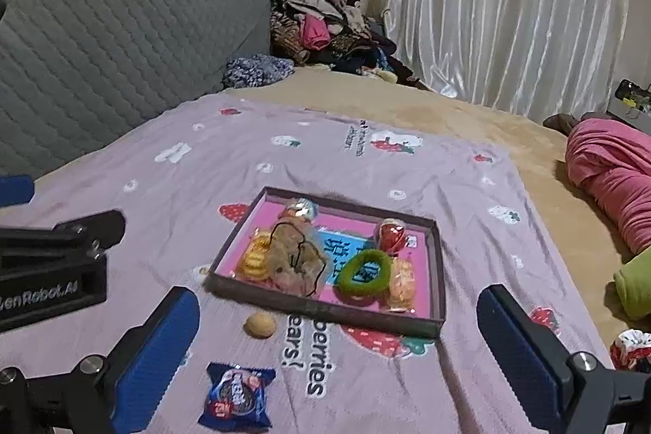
Of the blue cookie packet at x=236, y=397 and the small round tan cake at x=260, y=325, the one farther from the camera is the small round tan cake.
The estimated width of the shallow grey tray at x=327, y=311 is 32.3cm.
